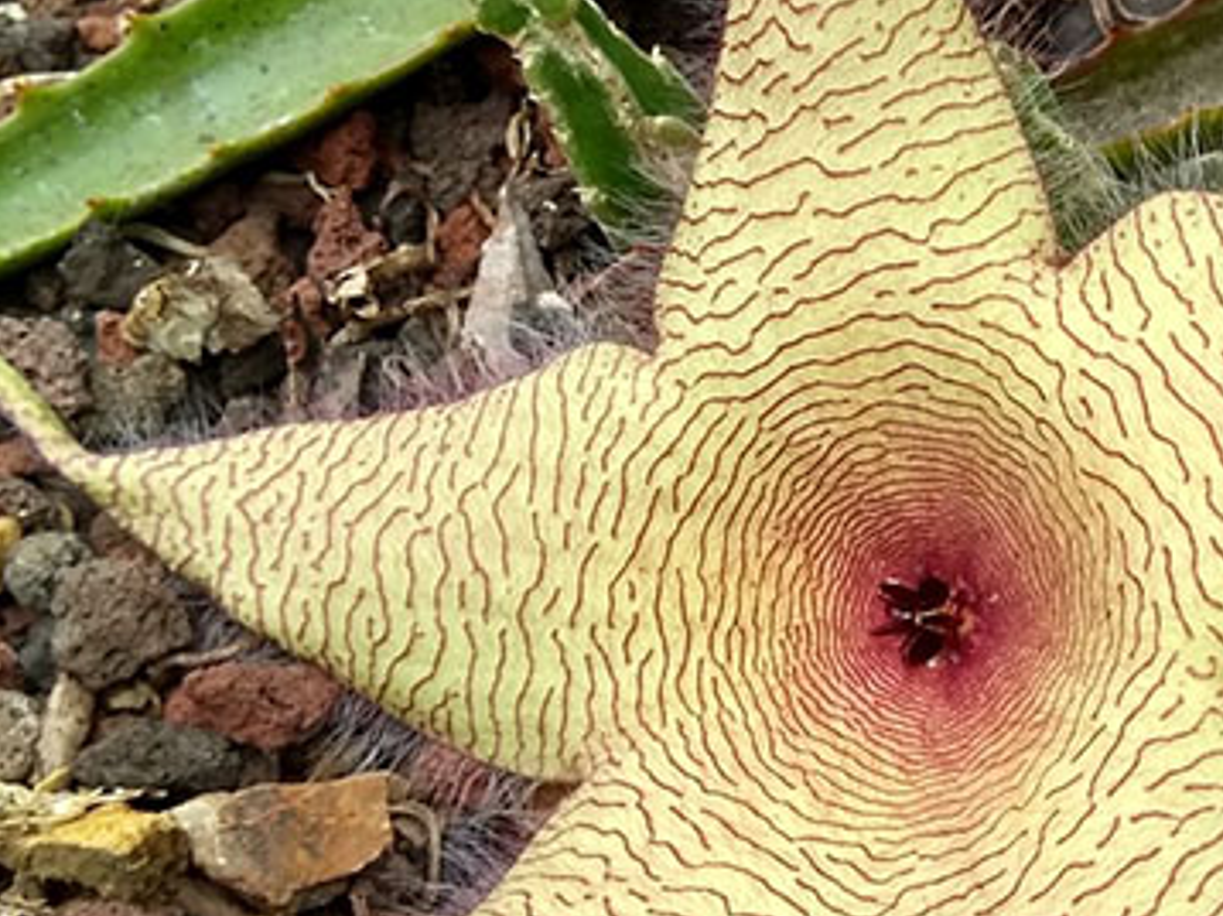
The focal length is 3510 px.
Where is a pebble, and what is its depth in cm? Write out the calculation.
Location: (288, 835)
Edge pixels: (193, 849), (391, 818)
Size in pixels = sqrt((391 - 193)^2 + (849 - 818)^2) = 200 px
Physical size: about 3.0 cm
Distance = focal length * physical size / size in pixels = 3510 * 3.0 / 200 = 52.6 cm
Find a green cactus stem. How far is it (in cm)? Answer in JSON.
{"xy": [551, 18], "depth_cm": 52.1}
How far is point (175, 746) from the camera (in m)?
0.54
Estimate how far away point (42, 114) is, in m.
0.59
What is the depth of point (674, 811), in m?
0.47
